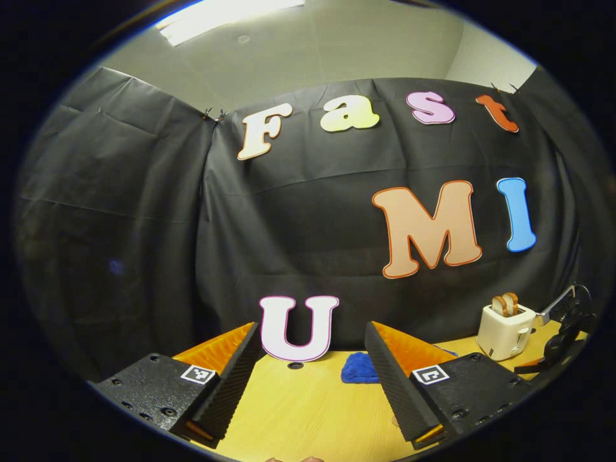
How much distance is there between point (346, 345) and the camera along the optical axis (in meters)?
0.603

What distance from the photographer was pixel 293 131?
0.755 metres

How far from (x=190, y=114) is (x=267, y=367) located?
1363 mm

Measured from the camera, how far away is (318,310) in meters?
0.623

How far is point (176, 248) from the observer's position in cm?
61.7

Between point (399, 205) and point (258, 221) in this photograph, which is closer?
point (399, 205)

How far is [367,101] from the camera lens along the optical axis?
2.227 ft

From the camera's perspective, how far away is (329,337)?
0.567 meters

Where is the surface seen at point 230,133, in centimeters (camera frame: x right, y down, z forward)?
(-39.2, -55.5, 87.4)

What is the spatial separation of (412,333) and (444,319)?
12.1 cm

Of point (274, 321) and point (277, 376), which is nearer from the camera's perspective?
point (277, 376)

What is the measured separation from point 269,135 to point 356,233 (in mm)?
600

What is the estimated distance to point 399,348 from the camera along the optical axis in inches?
3.77

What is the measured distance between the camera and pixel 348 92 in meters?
0.737

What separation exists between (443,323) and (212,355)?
69.5 cm

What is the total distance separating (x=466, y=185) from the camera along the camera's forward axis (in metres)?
0.511

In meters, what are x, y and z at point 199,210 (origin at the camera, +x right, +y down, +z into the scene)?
(-0.432, -0.096, 0.736)

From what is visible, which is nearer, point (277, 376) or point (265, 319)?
point (277, 376)

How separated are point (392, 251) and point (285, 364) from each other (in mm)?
538

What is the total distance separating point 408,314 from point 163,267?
827 millimetres

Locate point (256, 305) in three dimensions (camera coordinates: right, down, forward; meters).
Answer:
(-0.187, 0.306, 0.681)
